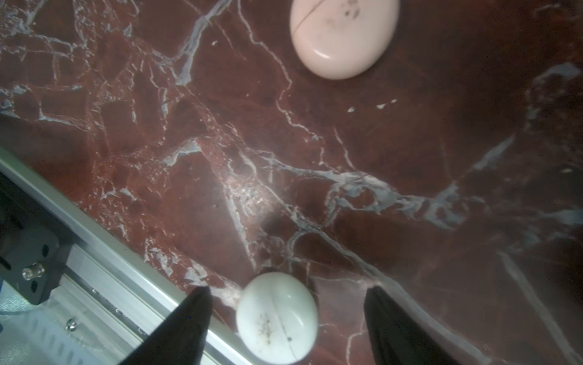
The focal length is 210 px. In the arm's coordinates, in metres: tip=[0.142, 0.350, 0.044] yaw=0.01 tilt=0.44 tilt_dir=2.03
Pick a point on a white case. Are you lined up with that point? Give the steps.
White case: pixel (277, 317)
Where the gripper would land: (298, 261)
Offset right in the picture ≈ -0.008 m
Offset up in the picture ≈ -0.022 m
Picture right, in the arm's axes = (cos(yaw), sin(yaw)) = (cos(0.01), sin(0.01)) = (1.000, 0.010)
Picture up, in the arm's axes = (-sin(yaw), cos(yaw)) = (-0.010, 1.000)
Move = offset right × picture right + offset up × picture up = -0.008 × (1.000, 0.010) + (-0.022) × (-0.010, 1.000) = (-0.008, -0.022) m
Target = tip + move = (0.142, 0.350) + (-0.008, -0.022) = (0.134, 0.328) m
Length of the move = √((-0.008)² + (-0.022)²) = 0.023 m
Lined up (within 0.02 m)? 0.023 ≥ 0.02, so no
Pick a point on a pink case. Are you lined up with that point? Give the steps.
Pink case: pixel (344, 38)
Where the gripper would land: (298, 261)
Offset right in the picture ≈ 0.023 m
Offset up in the picture ≈ 0.110 m
Picture right, in the arm's axes = (cos(yaw), sin(yaw)) = (cos(0.01), sin(0.01)) = (1.000, 0.010)
Picture up, in the arm's axes = (-sin(yaw), cos(yaw)) = (-0.010, 1.000)
Move = offset right × picture right + offset up × picture up = 0.023 × (1.000, 0.010) + 0.110 × (-0.010, 1.000) = (0.022, 0.110) m
Target = tip + move = (0.142, 0.350) + (0.022, 0.110) = (0.164, 0.460) m
Length of the move = √(0.022² + 0.110²) = 0.112 m
Lined up (within 0.02 m)? 0.112 ≥ 0.02, so no
